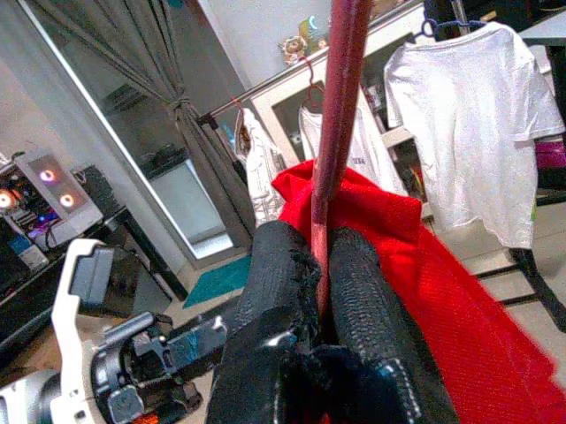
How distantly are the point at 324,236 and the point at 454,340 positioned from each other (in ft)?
0.18

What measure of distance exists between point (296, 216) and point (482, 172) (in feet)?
2.96

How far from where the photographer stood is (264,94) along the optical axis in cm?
130.3

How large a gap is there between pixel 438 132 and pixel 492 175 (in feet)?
0.53

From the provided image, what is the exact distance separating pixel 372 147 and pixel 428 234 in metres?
0.75

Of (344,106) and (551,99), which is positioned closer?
(344,106)

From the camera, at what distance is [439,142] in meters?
0.90

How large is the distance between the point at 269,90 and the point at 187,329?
1.22 meters

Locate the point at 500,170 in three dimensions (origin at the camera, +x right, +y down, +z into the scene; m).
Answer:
(0.505, -0.086, 0.820)

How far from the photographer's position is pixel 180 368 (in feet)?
0.58

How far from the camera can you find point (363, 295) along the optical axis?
0.211 feet

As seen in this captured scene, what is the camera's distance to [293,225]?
100 mm

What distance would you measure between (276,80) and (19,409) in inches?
34.66

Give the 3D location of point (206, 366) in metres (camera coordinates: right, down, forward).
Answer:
(-0.039, 0.081, 0.182)

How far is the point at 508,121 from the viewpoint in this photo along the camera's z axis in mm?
757

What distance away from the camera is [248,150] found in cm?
102.9

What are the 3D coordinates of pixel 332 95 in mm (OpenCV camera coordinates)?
(9, -20, 64)

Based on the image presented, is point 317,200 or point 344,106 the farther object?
point 317,200

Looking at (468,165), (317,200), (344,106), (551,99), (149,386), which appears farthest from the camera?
(468,165)

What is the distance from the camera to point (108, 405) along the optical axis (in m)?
0.17

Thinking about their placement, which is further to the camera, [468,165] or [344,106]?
[468,165]

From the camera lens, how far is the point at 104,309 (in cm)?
19.4

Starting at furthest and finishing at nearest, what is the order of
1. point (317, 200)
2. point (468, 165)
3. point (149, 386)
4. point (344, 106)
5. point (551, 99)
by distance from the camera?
point (468, 165) → point (551, 99) → point (149, 386) → point (317, 200) → point (344, 106)
